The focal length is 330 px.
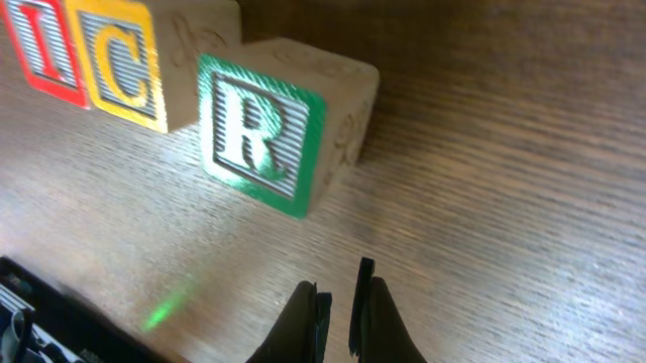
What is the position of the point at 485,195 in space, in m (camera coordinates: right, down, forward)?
(0.042, 0.004, 0.082)

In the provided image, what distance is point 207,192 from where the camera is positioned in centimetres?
13.4

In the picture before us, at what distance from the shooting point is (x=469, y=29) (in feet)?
0.224

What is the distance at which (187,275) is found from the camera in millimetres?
176

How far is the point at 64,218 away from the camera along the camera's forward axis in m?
0.220

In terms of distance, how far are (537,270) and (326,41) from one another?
0.081 m

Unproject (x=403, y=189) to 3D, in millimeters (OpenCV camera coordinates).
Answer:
(23, 2, 92)

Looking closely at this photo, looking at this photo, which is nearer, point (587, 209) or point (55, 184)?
point (587, 209)

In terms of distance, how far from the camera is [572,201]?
0.074 meters

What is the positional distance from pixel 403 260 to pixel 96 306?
28.8 centimetres

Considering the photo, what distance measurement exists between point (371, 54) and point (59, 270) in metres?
0.330

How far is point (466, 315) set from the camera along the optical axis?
0.102m

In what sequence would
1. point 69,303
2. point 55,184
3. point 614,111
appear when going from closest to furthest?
point 614,111
point 55,184
point 69,303

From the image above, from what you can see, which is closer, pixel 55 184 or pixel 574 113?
pixel 574 113

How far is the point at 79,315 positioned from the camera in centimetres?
29.9

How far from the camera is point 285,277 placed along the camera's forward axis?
0.136 meters

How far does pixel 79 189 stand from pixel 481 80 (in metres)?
0.213

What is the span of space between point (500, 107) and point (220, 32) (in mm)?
71

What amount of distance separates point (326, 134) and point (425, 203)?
0.042 m

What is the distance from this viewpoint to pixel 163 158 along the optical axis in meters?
0.138

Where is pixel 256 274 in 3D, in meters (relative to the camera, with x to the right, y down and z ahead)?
(-0.028, 0.042, 0.145)

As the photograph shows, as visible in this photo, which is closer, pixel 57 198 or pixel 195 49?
pixel 195 49

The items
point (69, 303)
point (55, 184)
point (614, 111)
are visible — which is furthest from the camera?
point (69, 303)
